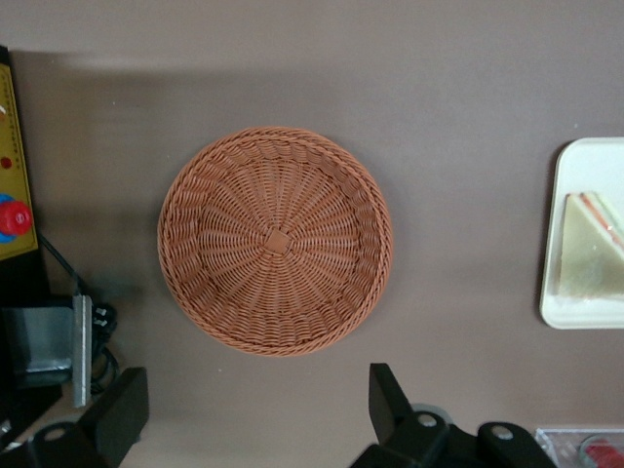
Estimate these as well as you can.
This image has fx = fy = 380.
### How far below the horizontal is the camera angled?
79 degrees

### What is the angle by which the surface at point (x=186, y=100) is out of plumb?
90 degrees

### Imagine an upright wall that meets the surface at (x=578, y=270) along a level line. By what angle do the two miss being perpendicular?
2 degrees

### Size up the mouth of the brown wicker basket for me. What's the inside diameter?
0.274 m

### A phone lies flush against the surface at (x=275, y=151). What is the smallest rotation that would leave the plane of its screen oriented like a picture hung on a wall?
33 degrees

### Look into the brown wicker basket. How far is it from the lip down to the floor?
0.047 m

